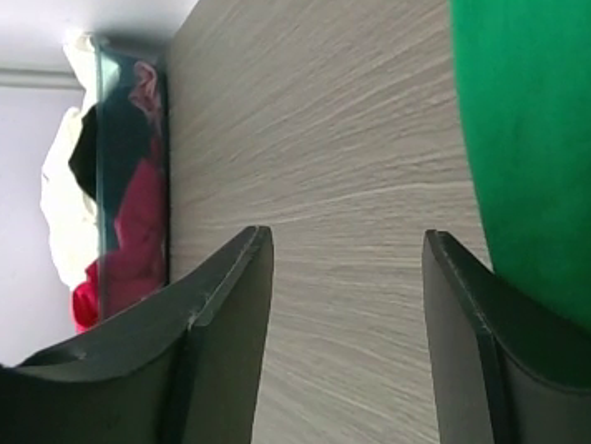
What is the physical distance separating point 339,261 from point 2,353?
2.380ft

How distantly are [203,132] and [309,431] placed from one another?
323mm

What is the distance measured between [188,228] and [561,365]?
625 mm

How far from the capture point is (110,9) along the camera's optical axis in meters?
0.683

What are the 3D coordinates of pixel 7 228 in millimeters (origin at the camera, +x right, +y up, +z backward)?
(-385, -7, -913)

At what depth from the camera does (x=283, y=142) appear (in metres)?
0.401

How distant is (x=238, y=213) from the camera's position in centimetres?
50.3

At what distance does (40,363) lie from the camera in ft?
0.251

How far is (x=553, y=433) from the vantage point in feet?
0.173

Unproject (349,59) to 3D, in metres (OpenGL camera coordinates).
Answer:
(0.026, 0.079, -0.309)

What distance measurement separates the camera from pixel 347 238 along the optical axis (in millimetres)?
317

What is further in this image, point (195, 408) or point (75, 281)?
point (75, 281)

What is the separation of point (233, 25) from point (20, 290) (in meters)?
0.575

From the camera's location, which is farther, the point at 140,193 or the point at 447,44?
the point at 140,193

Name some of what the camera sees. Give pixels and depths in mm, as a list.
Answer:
- basket (140, 107): 737 mm

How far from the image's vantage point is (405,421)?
0.886 ft

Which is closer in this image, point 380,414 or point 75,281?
point 380,414

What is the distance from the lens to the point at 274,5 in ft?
1.351
